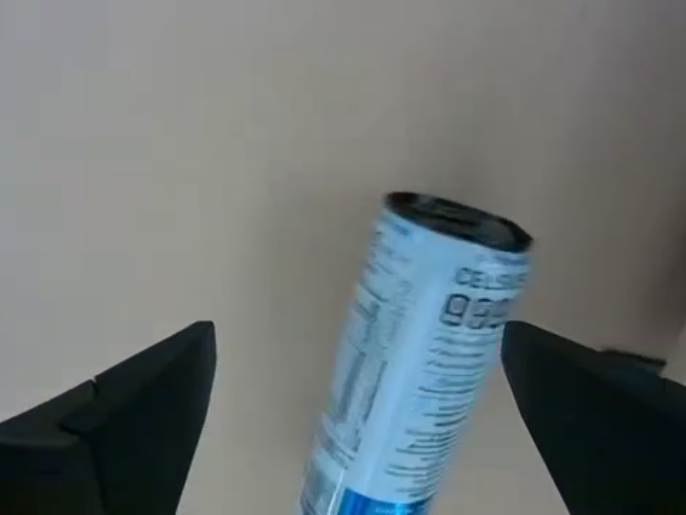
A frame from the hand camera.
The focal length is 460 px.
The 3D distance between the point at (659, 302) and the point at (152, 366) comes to 19.9 centimeters.
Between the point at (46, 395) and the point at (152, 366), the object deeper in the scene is the point at (46, 395).
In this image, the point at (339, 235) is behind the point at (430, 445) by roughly 4.5 centimeters.
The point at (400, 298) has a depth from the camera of 13.1 centimeters.
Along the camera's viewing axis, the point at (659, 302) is 19.4 centimeters out.
